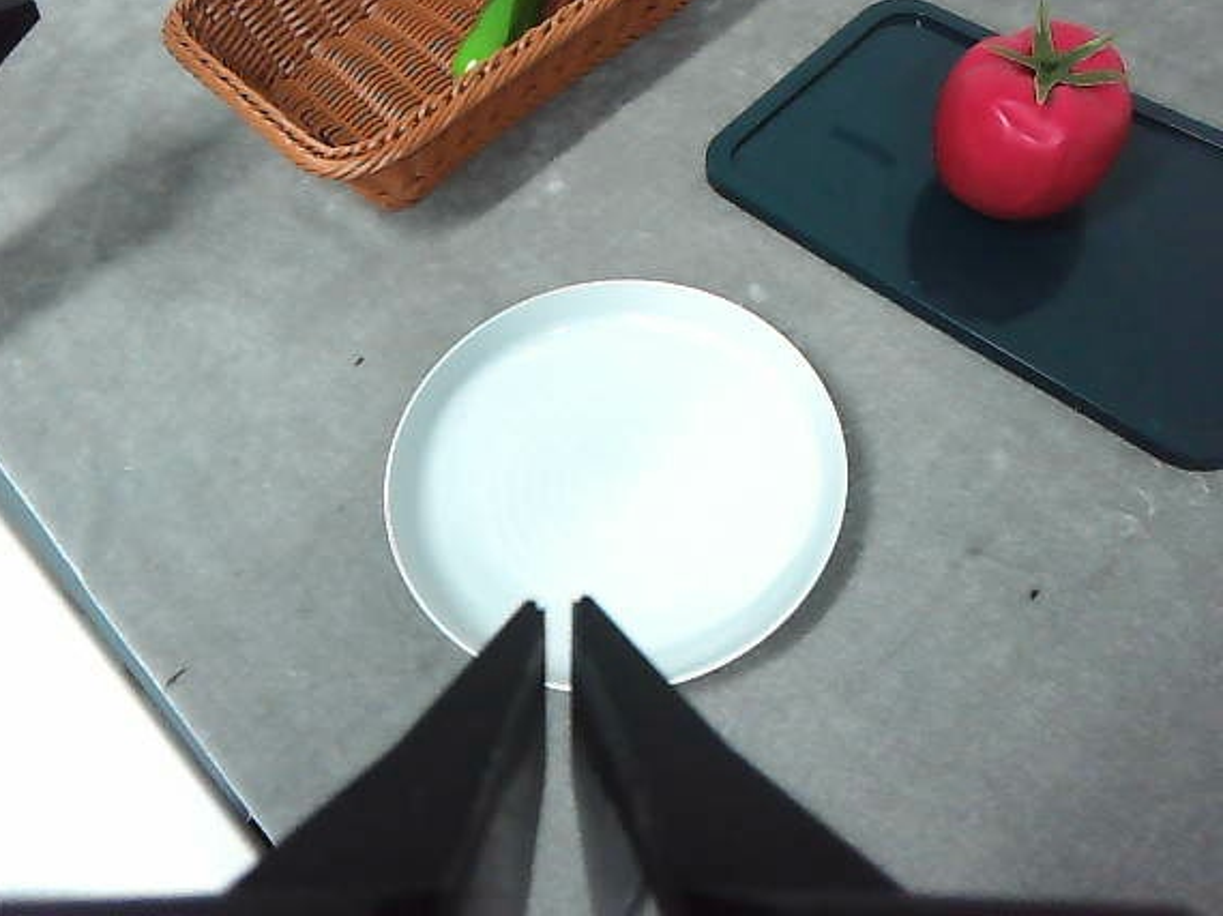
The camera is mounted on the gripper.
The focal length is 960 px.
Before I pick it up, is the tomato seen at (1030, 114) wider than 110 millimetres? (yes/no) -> No.
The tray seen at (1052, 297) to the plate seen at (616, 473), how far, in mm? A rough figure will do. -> 198
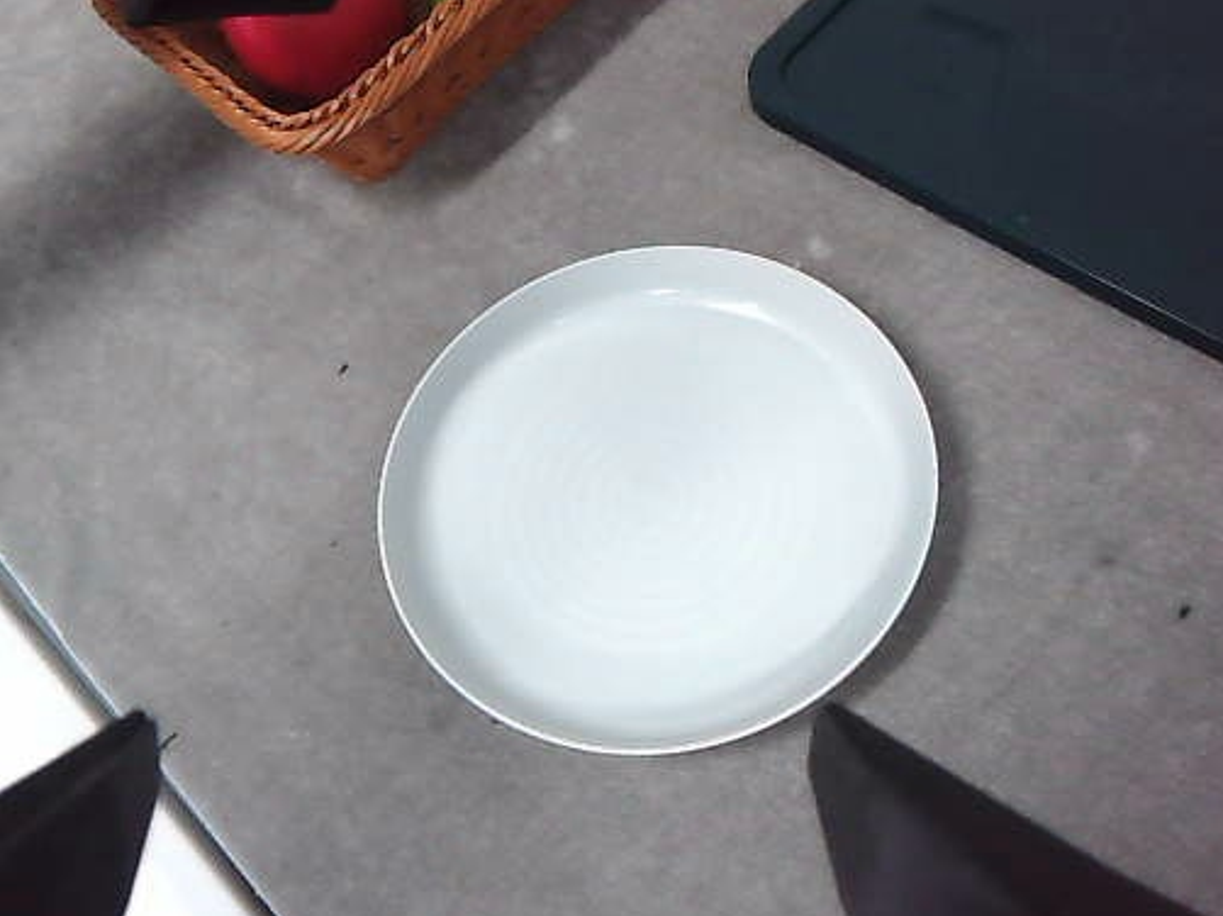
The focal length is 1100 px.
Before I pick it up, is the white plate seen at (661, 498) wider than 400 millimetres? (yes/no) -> No.
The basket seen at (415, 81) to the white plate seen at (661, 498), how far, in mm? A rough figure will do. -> 189
